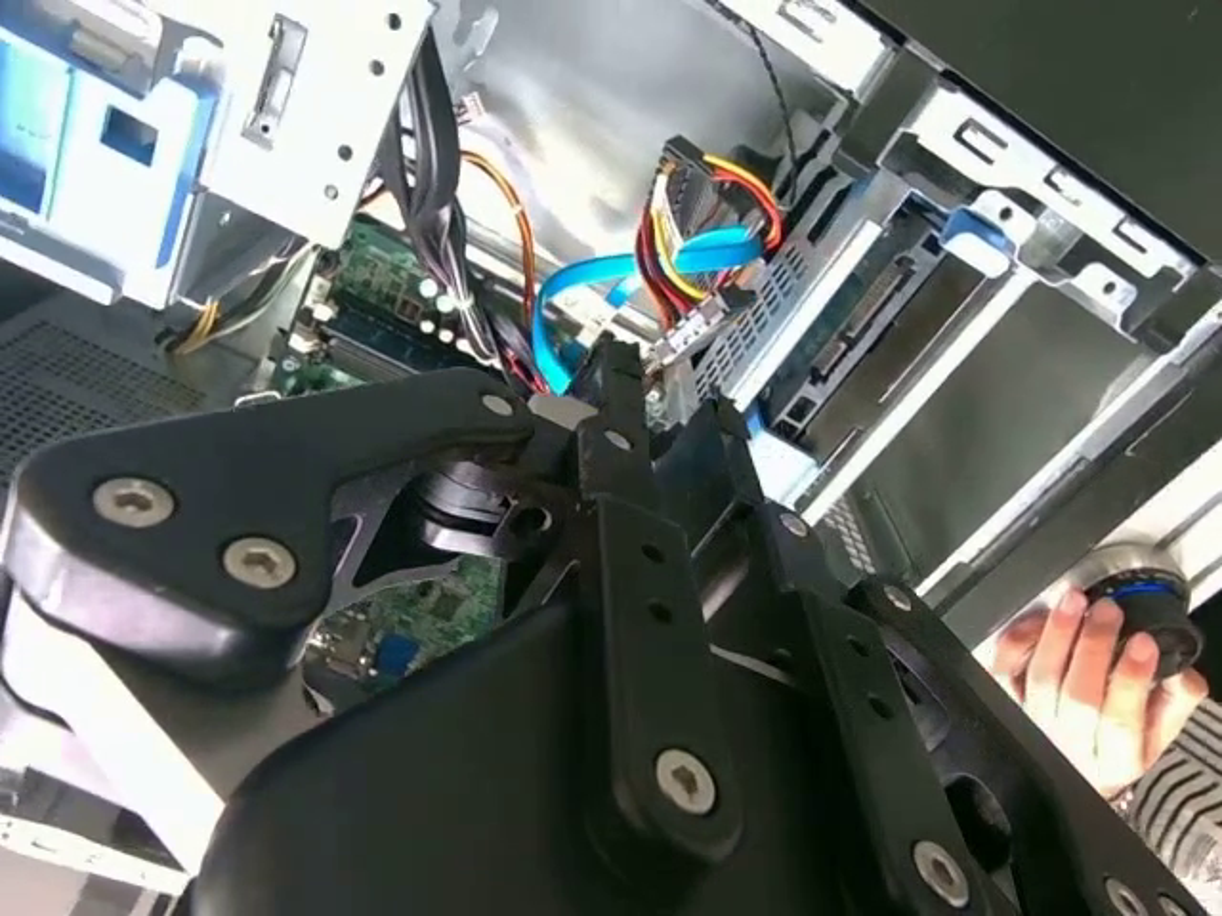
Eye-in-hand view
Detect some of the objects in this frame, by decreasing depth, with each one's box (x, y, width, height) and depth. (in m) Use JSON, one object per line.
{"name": "green circuit board", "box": [369, 557, 131, 111], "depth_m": 0.444}
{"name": "green circuit board", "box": [275, 359, 88, 38], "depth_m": 0.363}
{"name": "green circuit board", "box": [332, 221, 105, 103], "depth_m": 0.336}
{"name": "multicolored wire bundle", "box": [170, 298, 50, 57], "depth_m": 0.324}
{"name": "blue flat cable", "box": [605, 225, 145, 84], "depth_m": 0.297}
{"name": "black cable bundle", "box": [378, 29, 118, 332], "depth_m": 0.252}
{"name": "blue flat cable", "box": [531, 227, 231, 168], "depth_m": 0.241}
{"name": "multicolored wire bundle", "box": [634, 155, 149, 175], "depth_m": 0.190}

